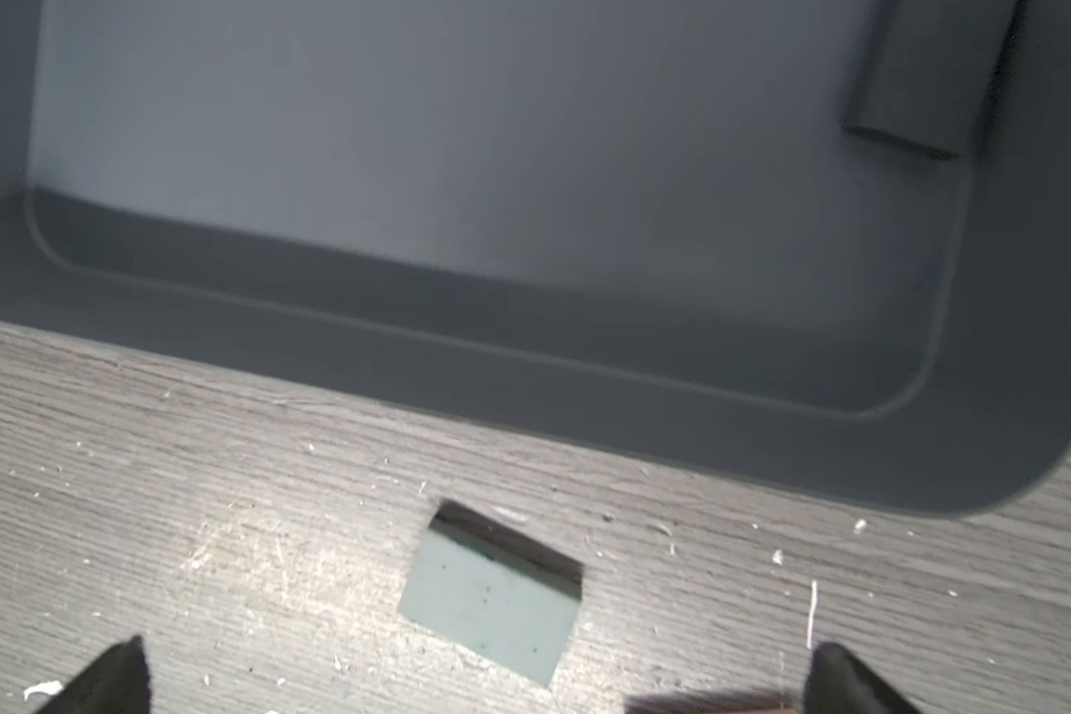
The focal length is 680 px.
Q1. How long is the teal eraser physically? In mm, please. Roughly is fine. Leave out the unit.
A1. 45

